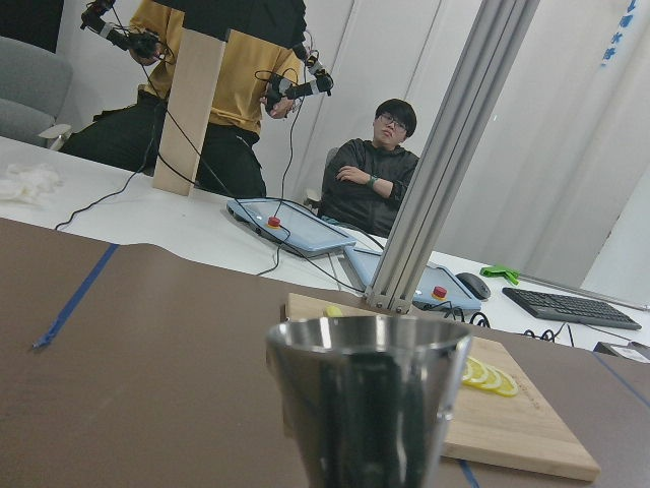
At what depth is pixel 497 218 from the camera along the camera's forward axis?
113.23 inches

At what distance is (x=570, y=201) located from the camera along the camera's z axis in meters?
2.538

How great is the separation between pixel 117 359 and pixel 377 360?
0.370 meters

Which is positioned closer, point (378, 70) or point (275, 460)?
point (275, 460)

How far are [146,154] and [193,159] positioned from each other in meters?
0.184

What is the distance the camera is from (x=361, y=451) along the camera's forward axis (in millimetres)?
145

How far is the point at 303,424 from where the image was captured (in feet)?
0.513

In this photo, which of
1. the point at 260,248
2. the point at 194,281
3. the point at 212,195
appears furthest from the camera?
the point at 212,195

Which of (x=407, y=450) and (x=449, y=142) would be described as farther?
(x=449, y=142)

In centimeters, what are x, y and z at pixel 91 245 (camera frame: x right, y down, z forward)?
(-30.5, -0.2, 61.6)

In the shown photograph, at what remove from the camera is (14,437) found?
1.082ft

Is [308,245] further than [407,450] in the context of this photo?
Yes

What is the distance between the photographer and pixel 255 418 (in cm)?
42.2

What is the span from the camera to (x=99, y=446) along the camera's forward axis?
0.345m

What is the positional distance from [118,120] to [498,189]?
2.168 metres

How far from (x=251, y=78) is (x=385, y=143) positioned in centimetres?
85.3

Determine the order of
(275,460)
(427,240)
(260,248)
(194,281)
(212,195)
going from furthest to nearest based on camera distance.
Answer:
(212,195)
(260,248)
(427,240)
(194,281)
(275,460)

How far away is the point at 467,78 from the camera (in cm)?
59.7

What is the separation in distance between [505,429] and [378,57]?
224.9 centimetres

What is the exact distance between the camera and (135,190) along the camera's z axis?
1156mm

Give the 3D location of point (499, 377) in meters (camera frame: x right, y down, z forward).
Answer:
(0.213, 0.161, 0.580)

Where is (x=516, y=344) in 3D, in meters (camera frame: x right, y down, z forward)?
(0.306, 0.156, 0.757)

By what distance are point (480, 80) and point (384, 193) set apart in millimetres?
1496
